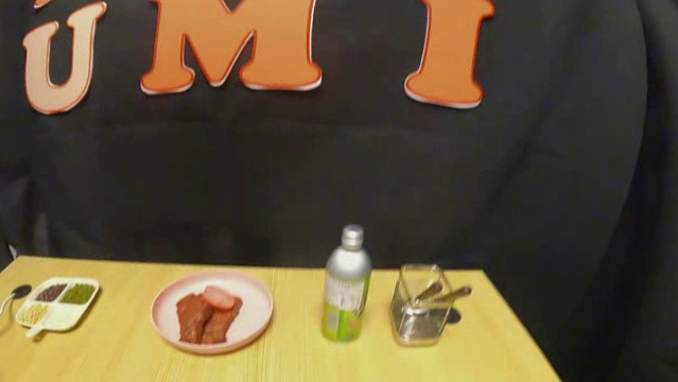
Q: Given the bottle at (346, 300) and the surface at (517, 35), return the one farther from the camera.
A: the surface at (517, 35)
Q: Given the surface at (257, 198) and the surface at (343, 3), return the one farther from the camera.
A: the surface at (257, 198)
Q: depth of the surface at (148, 209)
No need to be exact.
A: approx. 65 cm
Q: From the camera, how far is the surface at (161, 277)? No need to be exact.
A: approx. 61 cm
Q: Range to the surface at (497, 166)? No need to be exact.
A: approx. 61 cm
Q: Depth estimate for the surface at (527, 261), please. No need to be exact.
A: approx. 68 cm
Q: Work out how far the bottle at (346, 300) is from the surface at (148, 209). No need to be exact.
A: approx. 48 cm
